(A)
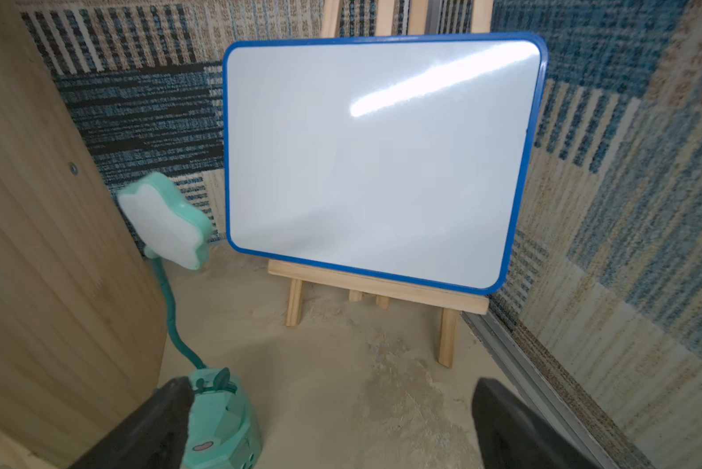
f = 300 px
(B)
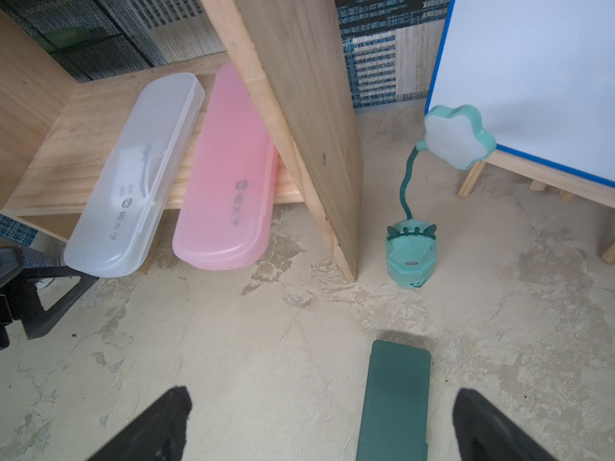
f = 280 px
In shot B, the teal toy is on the right.
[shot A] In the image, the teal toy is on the left.
